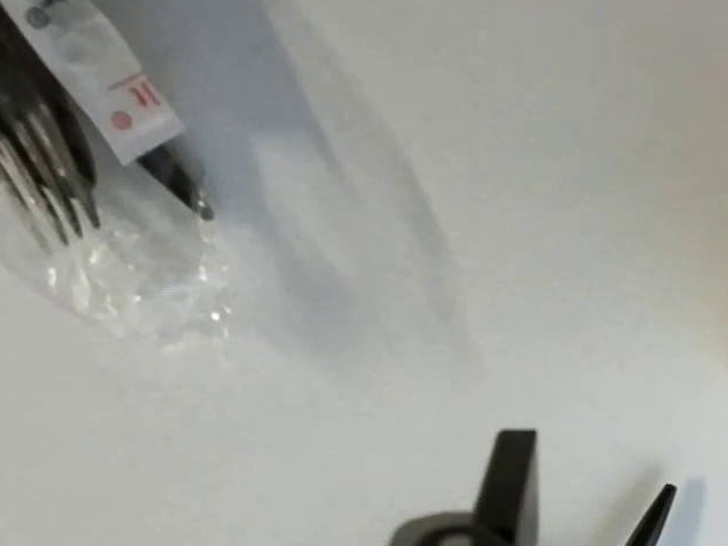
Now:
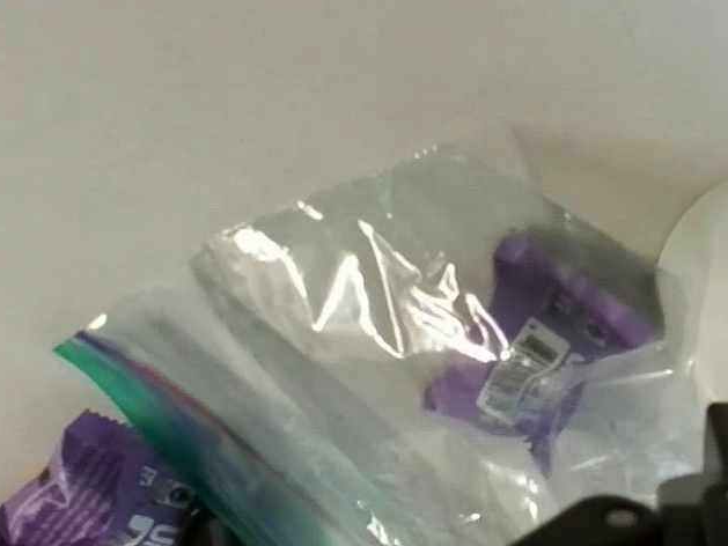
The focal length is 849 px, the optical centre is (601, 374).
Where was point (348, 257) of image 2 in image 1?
out of view
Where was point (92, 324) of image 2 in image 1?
out of view
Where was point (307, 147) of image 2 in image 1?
out of view
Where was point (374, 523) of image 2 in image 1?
out of view
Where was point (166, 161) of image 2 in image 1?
out of view
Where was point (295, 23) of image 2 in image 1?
out of view
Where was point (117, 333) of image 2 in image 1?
out of view
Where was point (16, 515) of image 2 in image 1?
out of view
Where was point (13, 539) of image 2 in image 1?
out of view
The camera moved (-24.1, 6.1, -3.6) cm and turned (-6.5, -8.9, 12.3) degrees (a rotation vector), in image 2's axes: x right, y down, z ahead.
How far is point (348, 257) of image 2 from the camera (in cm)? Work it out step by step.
Match in image 1: out of view, so can't triangulate
Estimated depth ≈ 22.8 cm
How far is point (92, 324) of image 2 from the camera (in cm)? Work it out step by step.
Match in image 1: out of view, so can't triangulate
Estimated depth ≈ 22.4 cm
